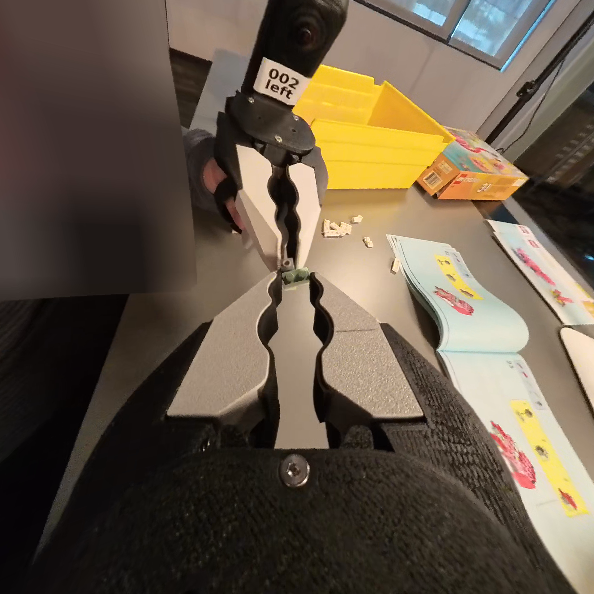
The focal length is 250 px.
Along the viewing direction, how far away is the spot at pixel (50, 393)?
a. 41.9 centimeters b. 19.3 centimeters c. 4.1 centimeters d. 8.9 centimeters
b. 19.3 centimeters

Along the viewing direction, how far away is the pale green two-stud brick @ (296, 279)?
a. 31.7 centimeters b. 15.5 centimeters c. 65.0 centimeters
b. 15.5 centimeters

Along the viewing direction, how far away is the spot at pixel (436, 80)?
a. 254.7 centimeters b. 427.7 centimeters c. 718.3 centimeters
a. 254.7 centimeters

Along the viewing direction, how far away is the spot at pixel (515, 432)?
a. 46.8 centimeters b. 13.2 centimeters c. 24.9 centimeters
c. 24.9 centimeters

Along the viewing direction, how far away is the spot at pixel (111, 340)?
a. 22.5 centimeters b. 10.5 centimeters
a. 22.5 centimeters

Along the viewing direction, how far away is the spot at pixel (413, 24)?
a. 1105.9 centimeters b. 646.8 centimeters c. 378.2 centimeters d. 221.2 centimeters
d. 221.2 centimeters

